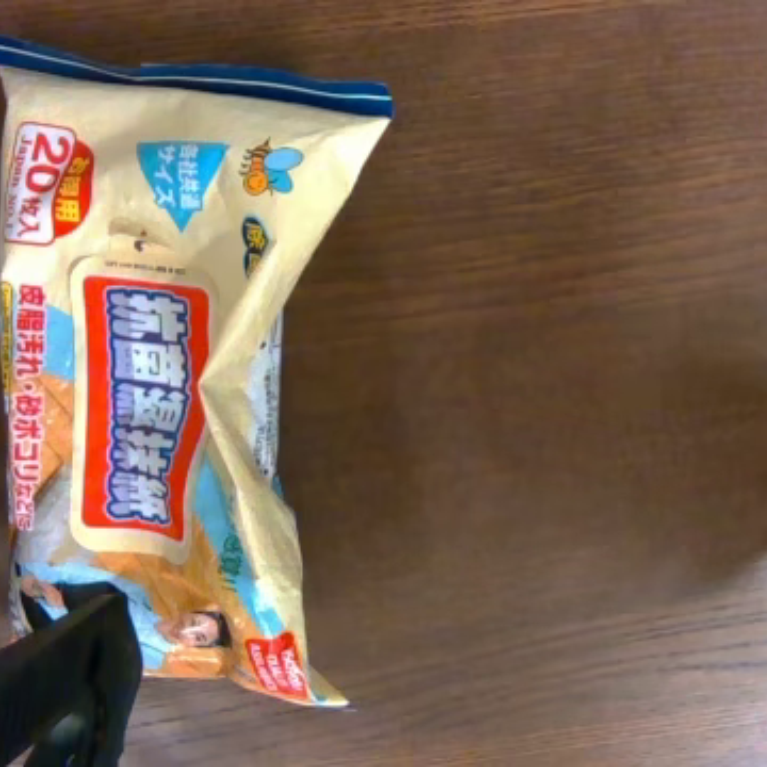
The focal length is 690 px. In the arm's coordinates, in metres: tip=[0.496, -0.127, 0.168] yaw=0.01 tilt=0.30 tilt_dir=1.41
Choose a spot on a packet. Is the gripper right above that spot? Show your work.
Packet: pixel (180, 167)
Spot straight below the gripper: (458, 398)
Offset right in the picture ≈ -0.084 m
Offset up in the picture ≈ 0.079 m
Picture right, in the arm's axes = (cos(yaw), sin(yaw)) = (cos(0.01), sin(0.01)) = (1.000, 0.010)
Picture up, in the arm's axes = (-sin(yaw), cos(yaw)) = (-0.010, 1.000)
Move = offset right * picture right + offset up * picture up = -0.084 * (1.000, 0.010) + 0.079 * (-0.010, 1.000) = (-0.085, 0.078) m
Goal = tip + move = (0.496, -0.127) + (-0.085, 0.078) = (0.411, -0.049) m
Length of the move = sqrt((-0.085)^2 + 0.078^2) = 0.115 m
Lined up (within 0.02 m)? 0.115 >= 0.02, so no
